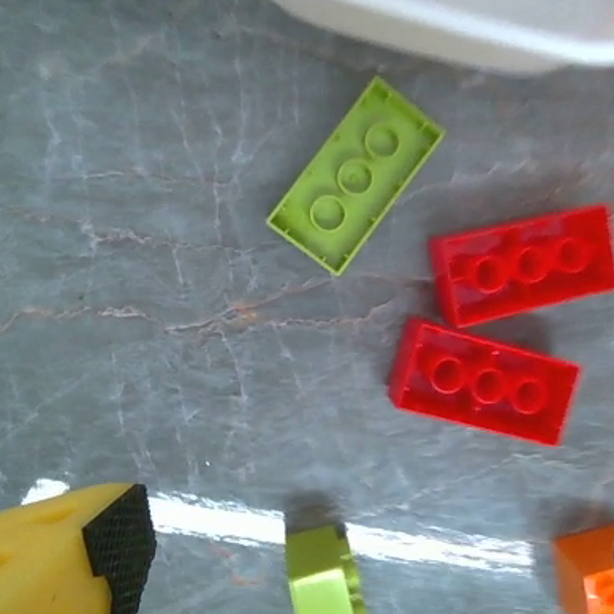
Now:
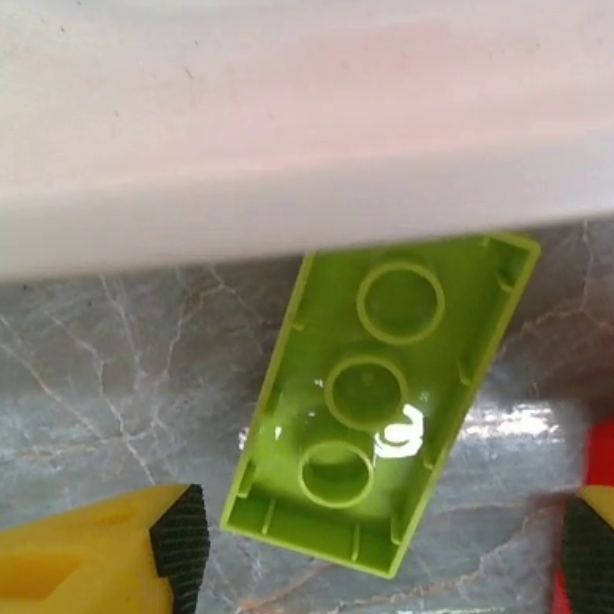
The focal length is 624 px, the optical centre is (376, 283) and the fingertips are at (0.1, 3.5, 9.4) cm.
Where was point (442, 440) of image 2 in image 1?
[379, 214]
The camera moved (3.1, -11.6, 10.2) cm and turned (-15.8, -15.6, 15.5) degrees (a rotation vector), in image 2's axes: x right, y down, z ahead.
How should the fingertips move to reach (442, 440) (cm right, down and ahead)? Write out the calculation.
Same point in image 1: (379, 214)
Lens distortion: small
Without the rotation = (379, 214) rotated by (15.8, 15.6, -15.5) degrees = (513, 2)
Parallax in y = 2 - 440 = -438 px
Pixels from centre = 2 - 283 = -281 px
Depth = (focal length × move down - pixels from centre × move ahead) / parallax = (624 × (-11.6) - (-281) × 10.2) / (-438) = (-7238.4 - (-2866.2)) / (-438) = -4372.2 / (-438) = 10.0 cm
Right of the camera = (x - centre x) × depth / focal length = (442 - 376) × 10.0 / 624 = 1.1 cm
Down from the camera = (y - centre y) × depth / focal length = (440 - 283) × 10.0 / 624 = 2.5 cm
From the fingertips = (right, down, depth) - fingertips = (1.1, 2.5, 10.0) - (0.1, 3.5, 9.4) = (1.0, -1.0, 0.6) cm
Is that point where the fingertips would close? maybe
